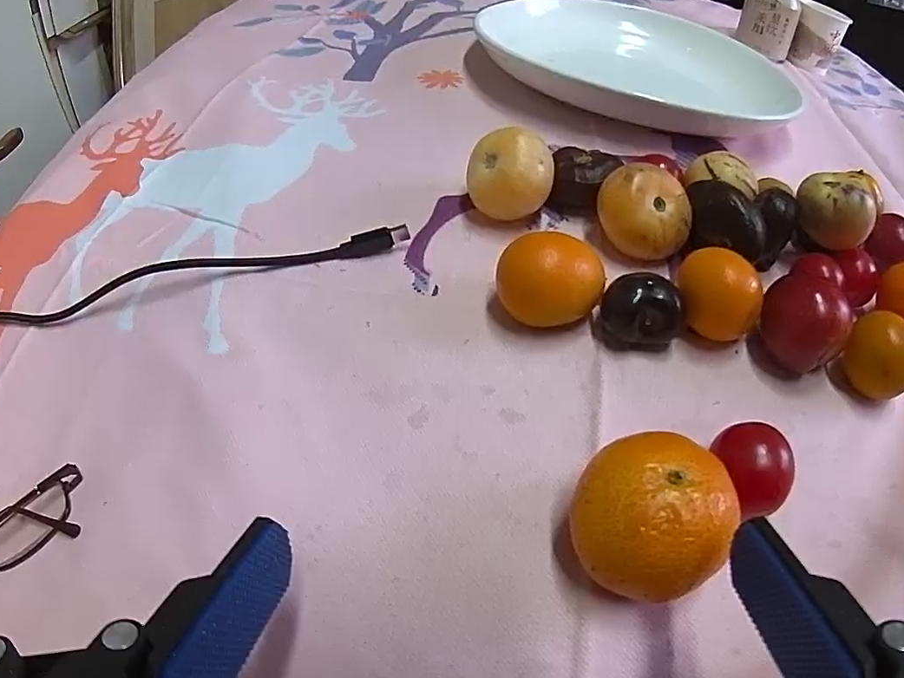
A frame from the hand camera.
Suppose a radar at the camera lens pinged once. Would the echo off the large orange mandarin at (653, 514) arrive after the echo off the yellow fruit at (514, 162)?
No
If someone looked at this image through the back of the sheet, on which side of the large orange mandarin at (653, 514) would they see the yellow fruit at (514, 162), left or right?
Right
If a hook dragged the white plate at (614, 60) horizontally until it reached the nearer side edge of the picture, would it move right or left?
Right
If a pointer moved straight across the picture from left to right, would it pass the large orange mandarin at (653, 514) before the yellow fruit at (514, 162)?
No
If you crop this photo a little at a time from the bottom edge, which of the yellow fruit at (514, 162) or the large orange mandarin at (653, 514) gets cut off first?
The large orange mandarin
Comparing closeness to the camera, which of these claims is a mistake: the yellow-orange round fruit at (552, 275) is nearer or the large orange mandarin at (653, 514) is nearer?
The yellow-orange round fruit is nearer
